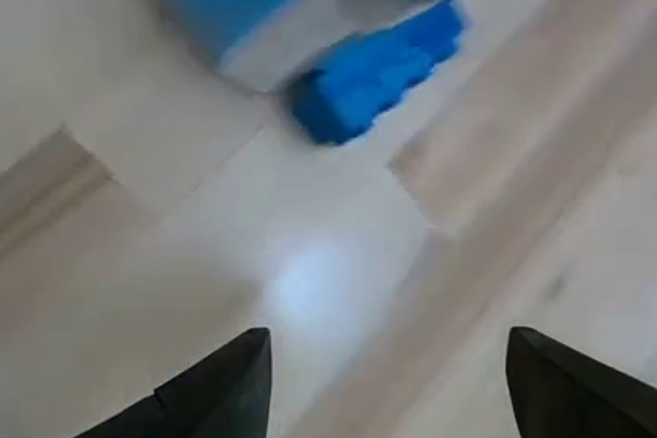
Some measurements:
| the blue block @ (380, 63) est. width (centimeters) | 2.6 |
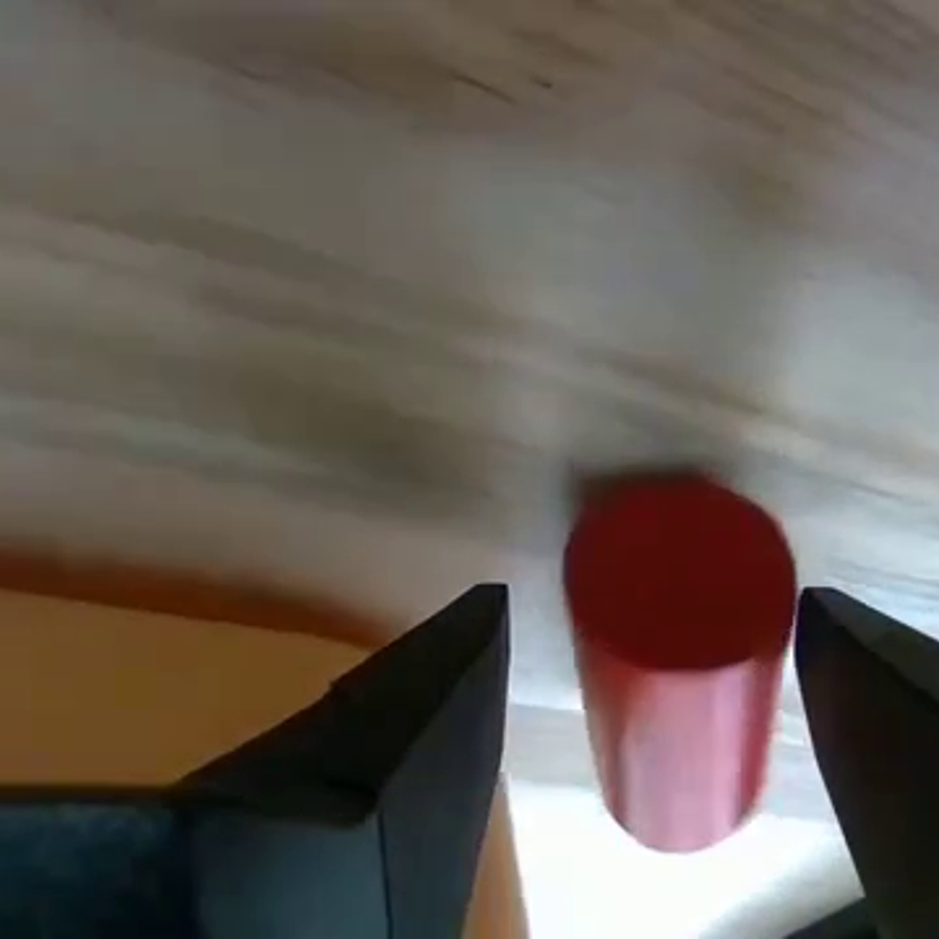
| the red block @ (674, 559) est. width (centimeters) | 2.8 |
